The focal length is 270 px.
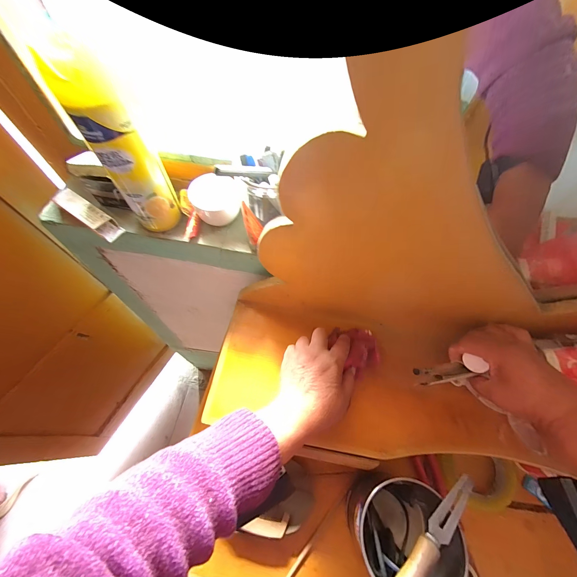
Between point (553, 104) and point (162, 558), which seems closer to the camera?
point (162, 558)

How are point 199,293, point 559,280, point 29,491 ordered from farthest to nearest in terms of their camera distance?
point 29,491 → point 199,293 → point 559,280

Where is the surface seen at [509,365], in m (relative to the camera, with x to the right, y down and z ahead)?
(0.237, 0.083, 0.287)

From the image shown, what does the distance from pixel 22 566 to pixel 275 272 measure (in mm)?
314

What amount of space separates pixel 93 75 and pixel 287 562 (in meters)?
0.626

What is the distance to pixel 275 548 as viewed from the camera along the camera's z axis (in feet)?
1.276

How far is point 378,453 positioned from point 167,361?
976 mm

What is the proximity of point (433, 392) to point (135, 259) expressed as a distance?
0.537 metres

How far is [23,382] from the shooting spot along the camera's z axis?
0.607 m

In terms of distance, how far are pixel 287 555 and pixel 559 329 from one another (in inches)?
18.62

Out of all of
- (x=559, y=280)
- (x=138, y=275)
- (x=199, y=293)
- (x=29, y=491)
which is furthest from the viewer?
(x=29, y=491)

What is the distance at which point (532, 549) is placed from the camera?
0.387m

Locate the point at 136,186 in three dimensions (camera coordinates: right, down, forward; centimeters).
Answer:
(-19.2, -12.8, 33.8)

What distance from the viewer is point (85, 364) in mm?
764

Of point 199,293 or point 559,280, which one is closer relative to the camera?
point 559,280

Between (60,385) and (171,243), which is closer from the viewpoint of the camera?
(171,243)

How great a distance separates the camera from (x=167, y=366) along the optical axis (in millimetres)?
1119

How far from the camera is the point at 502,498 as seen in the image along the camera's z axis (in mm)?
410

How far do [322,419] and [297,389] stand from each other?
43mm

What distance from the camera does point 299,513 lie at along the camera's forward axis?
0.398 m

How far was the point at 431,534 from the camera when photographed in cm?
28.7

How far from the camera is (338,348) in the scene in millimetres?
367

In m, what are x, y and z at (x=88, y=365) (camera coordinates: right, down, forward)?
(-0.578, 0.221, 0.774)
